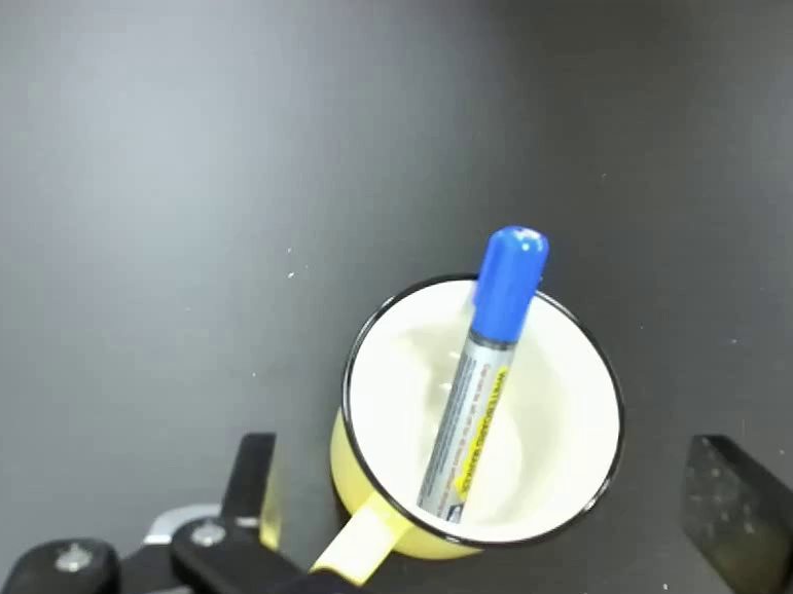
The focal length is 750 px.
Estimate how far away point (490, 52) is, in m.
0.411
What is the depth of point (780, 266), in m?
0.390
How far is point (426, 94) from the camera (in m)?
0.395
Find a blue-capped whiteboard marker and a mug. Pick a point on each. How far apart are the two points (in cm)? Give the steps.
Blue-capped whiteboard marker: at (452, 458), depth ≈ 23.1 cm
Mug: at (548, 463), depth ≈ 24.3 cm
Gap in the image plane ≈ 3.3 cm
Depth gap = 24.3 - 23.1 = 1.2 cm
Distance = sqrt(gap in the image plane^2 + depth gap^2) = sqrt(3.3^2 + 1.2^2) = 3.5 cm
